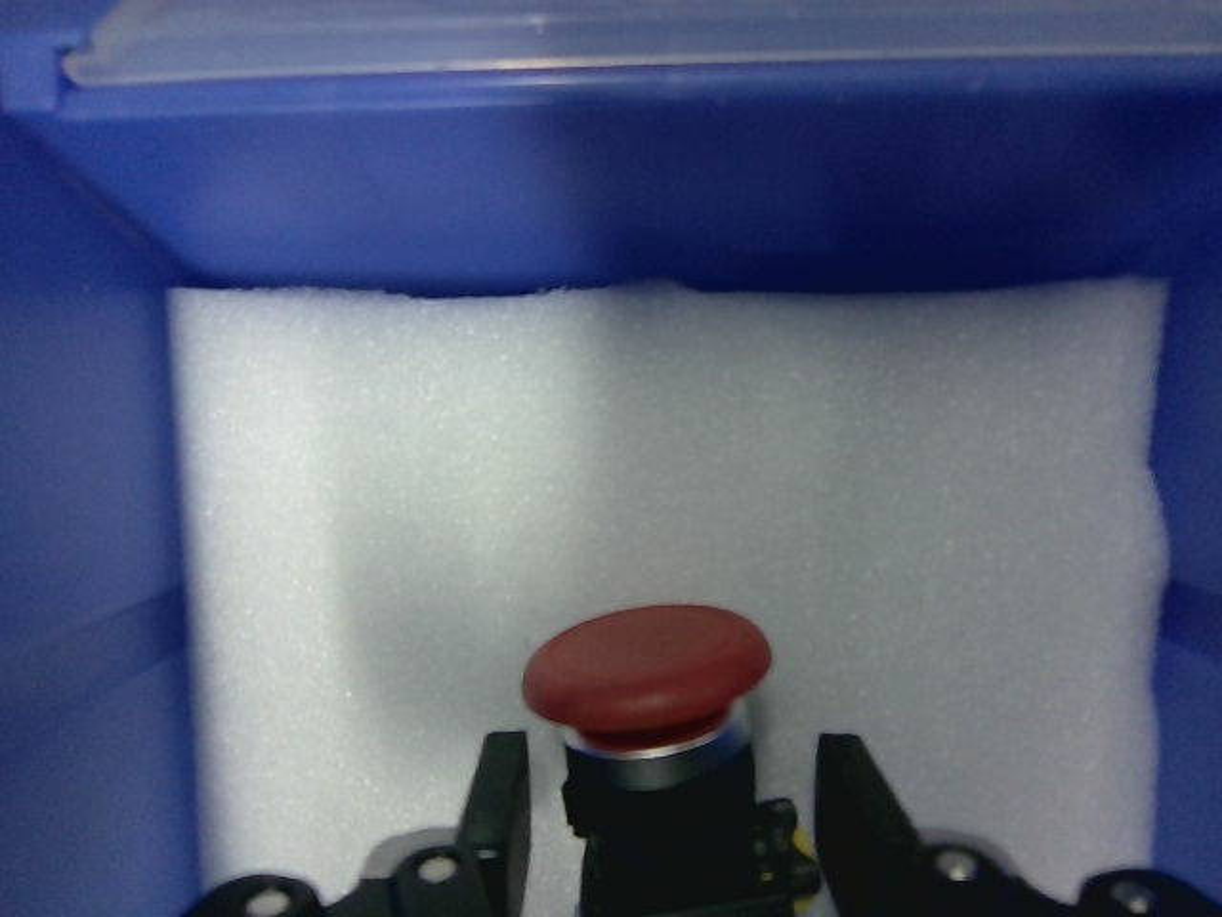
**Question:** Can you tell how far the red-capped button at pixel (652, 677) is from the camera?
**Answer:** Depth: 127 mm.

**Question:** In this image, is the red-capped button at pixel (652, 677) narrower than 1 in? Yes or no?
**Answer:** no

